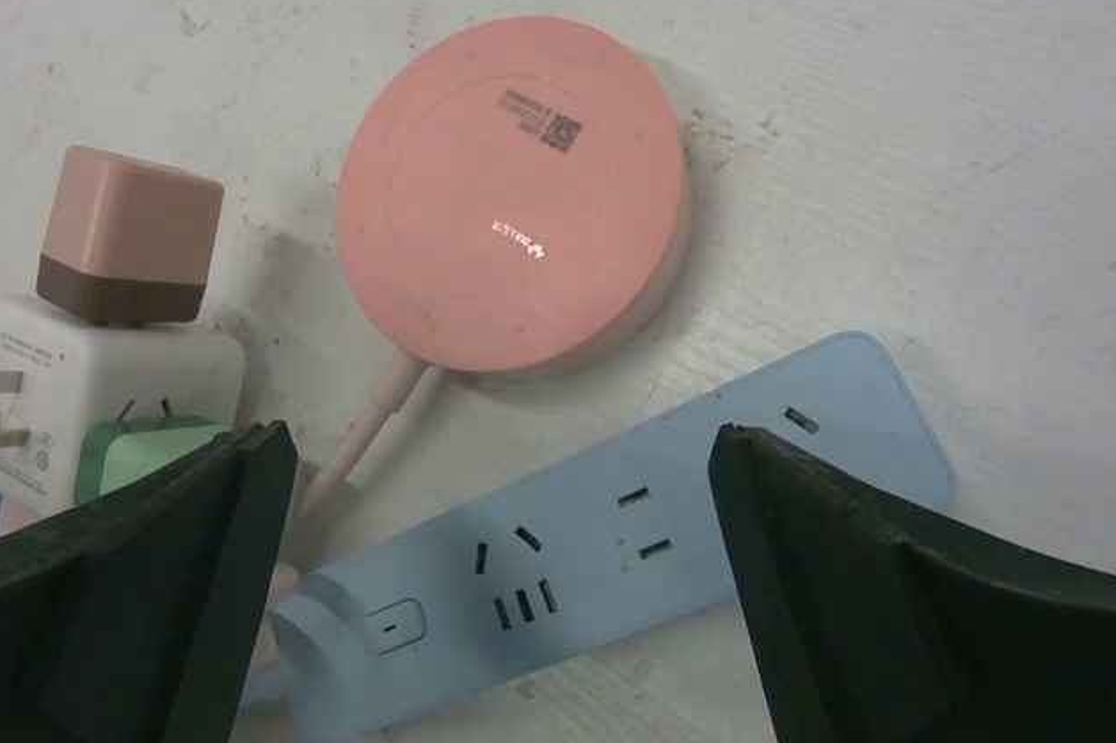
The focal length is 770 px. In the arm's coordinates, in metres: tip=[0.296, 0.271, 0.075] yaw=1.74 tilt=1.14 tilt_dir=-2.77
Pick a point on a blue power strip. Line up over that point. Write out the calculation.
Blue power strip: pixel (574, 559)
Going straight down, the gripper lands at: (572, 458)
Gap right in the image ~ 0.000 m
Gap up in the image ~ -0.023 m
Image right, in the arm's axes = (cos(yaw), sin(yaw)) = (cos(1.74), sin(1.74)) = (-0.168, 0.986)
Image up, in the arm's axes = (-sin(yaw), cos(yaw)) = (-0.986, -0.168)
Move = gap right * image right + gap up * image up = 0.000 * (-0.168, 0.986) + (-0.023) * (-0.986, -0.168) = (0.023, 0.004) m
Goal = tip + move = (0.296, 0.271) + (0.023, 0.004) = (0.319, 0.275) m
Distance to move = sqrt(0.023**2 + 0.004**2) = 0.023 m
Lined up before moving (within 0.02 m)? 0.023 >= 0.02, so no
